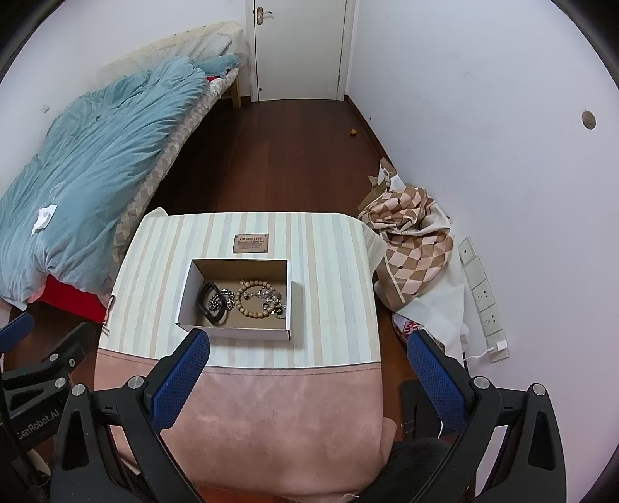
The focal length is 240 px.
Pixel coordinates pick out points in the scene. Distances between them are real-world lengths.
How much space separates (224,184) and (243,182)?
113 mm

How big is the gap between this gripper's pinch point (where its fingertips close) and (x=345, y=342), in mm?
290

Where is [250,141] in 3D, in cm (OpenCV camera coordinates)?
(-40.6, -86.4, 151.2)

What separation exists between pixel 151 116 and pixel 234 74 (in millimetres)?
1147

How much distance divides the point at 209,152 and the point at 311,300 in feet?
4.85

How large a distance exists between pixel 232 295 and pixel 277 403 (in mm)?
209

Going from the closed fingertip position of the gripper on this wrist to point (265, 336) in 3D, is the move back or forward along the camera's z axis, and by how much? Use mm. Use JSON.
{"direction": "forward", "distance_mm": 236}

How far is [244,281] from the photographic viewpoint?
444mm

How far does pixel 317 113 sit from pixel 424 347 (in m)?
2.19

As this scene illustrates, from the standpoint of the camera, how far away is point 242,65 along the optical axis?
4.837 feet

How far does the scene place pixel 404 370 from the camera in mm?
763

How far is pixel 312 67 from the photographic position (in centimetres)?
168.5

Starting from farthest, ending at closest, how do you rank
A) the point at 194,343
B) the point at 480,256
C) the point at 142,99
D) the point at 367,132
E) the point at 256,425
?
the point at 367,132
the point at 142,99
the point at 480,256
the point at 256,425
the point at 194,343

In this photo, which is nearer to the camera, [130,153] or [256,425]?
[256,425]

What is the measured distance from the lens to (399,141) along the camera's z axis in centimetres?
116.1

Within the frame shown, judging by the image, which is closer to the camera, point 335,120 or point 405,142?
point 405,142

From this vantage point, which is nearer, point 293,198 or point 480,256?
point 480,256

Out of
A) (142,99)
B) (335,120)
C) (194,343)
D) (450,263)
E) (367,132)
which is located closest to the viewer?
(194,343)

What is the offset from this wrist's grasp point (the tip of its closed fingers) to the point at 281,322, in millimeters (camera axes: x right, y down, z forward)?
(-47, 66, 279)

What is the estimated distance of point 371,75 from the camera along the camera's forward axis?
1.31m

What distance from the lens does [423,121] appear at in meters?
0.87

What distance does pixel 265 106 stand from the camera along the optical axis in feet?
6.20

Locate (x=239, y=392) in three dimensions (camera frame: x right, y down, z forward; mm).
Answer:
(-113, 212, 340)

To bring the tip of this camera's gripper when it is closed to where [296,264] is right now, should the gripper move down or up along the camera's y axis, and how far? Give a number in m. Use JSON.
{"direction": "up", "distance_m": 0.035}

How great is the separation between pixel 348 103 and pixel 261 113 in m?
0.86

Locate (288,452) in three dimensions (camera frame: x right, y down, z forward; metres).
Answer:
(-0.031, 0.299, 0.289)

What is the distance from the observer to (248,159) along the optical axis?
1.39 metres
